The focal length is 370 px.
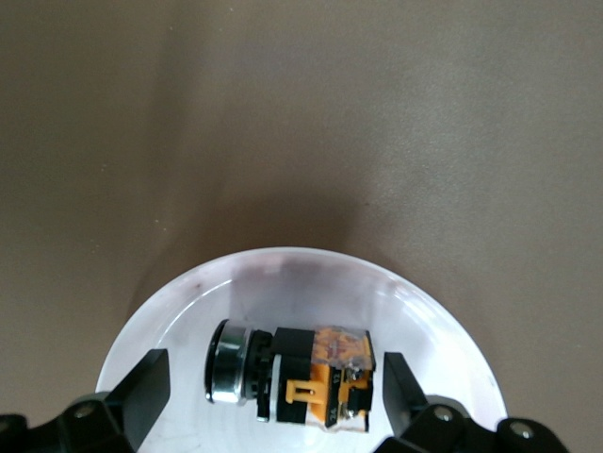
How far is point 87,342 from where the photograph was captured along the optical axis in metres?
0.186

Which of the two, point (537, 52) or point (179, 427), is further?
point (179, 427)

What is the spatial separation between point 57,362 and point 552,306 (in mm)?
244

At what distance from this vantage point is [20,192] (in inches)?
7.01

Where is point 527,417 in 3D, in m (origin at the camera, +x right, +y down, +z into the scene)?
(0.105, 0.089, 0.170)

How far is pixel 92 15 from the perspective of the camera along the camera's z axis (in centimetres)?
16.4

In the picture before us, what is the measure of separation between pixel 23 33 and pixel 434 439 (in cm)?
23.1

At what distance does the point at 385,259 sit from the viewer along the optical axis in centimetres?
16.7

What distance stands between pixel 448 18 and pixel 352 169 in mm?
74

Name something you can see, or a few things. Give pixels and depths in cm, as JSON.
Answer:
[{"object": "orange switch", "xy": [301, 378], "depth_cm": 14.1}]

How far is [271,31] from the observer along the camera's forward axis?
0.158 metres

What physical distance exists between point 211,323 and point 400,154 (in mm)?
115

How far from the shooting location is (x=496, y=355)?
16.7 cm

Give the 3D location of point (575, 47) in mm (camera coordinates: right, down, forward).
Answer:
(111, -74, 148)

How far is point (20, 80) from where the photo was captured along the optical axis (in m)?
0.171

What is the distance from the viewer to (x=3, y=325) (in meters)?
0.189

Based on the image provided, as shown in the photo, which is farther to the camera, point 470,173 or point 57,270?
point 57,270
